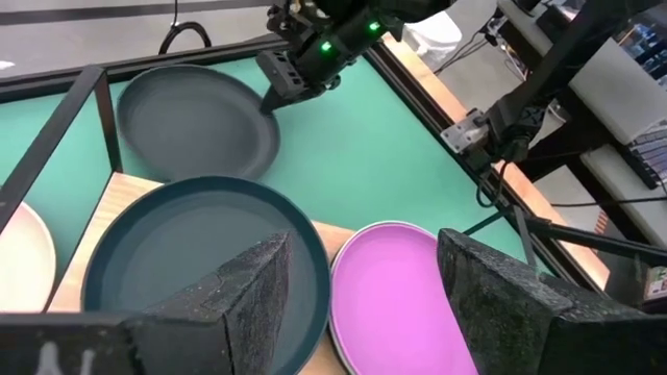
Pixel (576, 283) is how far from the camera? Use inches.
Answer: Maybe 24.4 in.
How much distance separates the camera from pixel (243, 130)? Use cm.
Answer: Maybe 46.7 cm.
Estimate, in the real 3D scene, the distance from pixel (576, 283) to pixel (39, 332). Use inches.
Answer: Best guess: 30.4 in.
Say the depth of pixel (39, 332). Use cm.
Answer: It's about 3.4 cm away.
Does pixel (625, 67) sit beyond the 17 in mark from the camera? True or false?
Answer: true
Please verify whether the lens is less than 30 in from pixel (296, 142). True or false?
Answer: true
